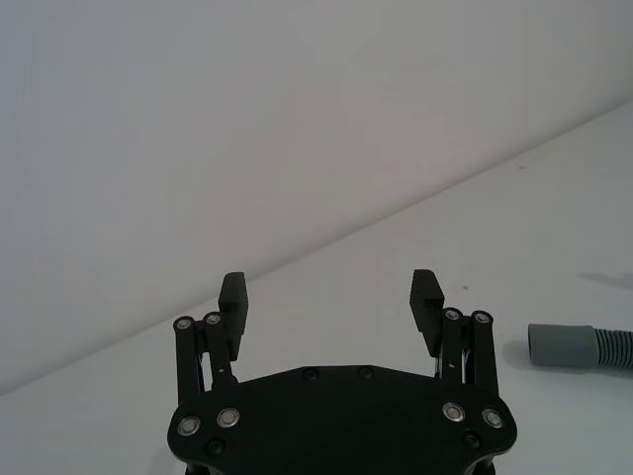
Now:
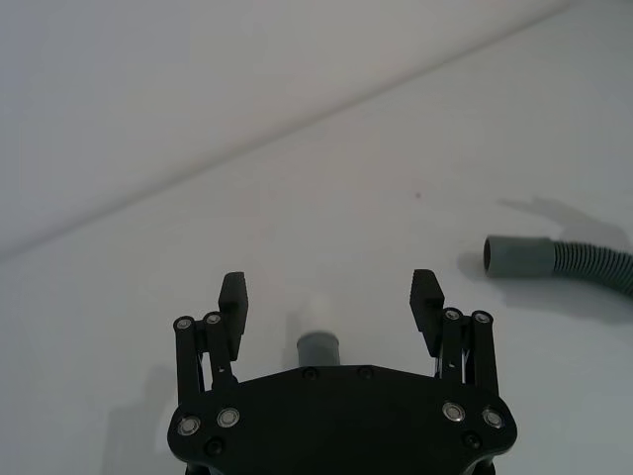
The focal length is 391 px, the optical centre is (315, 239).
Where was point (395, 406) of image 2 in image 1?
on the gripper
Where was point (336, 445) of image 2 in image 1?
on the gripper
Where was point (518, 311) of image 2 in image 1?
[567, 401]
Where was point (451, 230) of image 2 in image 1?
[497, 318]
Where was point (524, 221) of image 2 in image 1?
[574, 309]
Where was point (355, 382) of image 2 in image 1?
on the gripper
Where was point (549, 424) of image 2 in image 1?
out of view
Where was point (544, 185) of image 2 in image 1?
[597, 274]
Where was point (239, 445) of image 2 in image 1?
on the gripper
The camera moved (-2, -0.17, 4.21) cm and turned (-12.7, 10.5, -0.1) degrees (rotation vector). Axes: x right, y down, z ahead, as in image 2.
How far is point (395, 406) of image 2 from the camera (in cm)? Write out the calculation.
Same point in image 1: it moves with the camera, so can't triangulate
Estimated depth ≈ 10.2 cm
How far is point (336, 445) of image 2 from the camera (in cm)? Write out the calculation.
Same point in image 1: it moves with the camera, so can't triangulate
Estimated depth ≈ 9.3 cm
